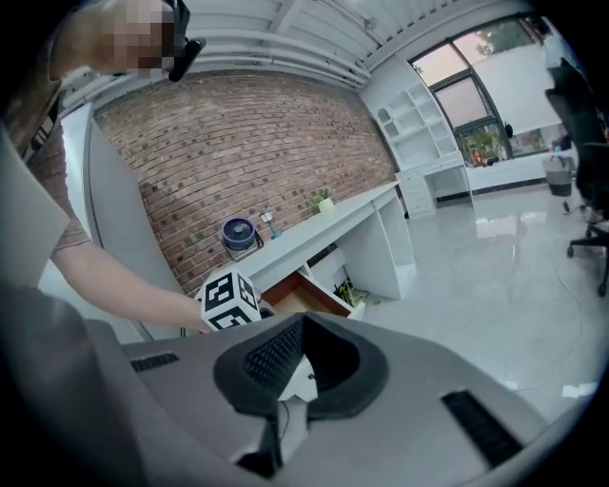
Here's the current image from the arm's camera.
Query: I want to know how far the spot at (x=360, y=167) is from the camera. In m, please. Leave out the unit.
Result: 1.562
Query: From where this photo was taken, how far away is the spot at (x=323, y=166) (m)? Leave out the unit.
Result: 1.267
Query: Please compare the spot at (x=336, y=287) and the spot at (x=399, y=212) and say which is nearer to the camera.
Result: spot at (x=399, y=212)
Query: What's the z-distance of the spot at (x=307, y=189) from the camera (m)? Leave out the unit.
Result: 1.165
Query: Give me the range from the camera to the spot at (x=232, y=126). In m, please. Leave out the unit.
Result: 0.861
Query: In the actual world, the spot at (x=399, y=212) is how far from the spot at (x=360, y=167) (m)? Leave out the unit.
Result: 0.971
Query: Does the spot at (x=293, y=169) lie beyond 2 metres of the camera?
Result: no
